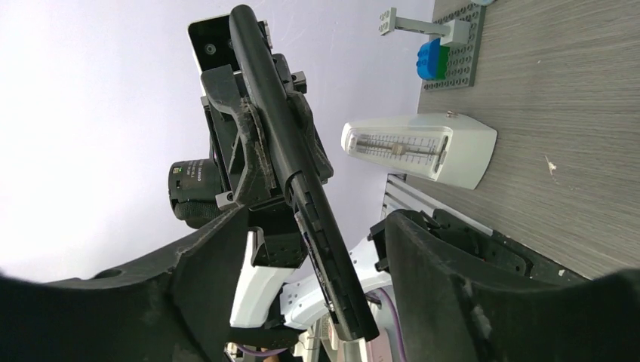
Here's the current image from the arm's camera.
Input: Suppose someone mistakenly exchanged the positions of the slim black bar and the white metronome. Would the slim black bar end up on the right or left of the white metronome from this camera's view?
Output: Right
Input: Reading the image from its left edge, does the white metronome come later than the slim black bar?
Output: Yes
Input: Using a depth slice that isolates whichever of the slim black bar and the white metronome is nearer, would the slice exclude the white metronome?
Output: Yes
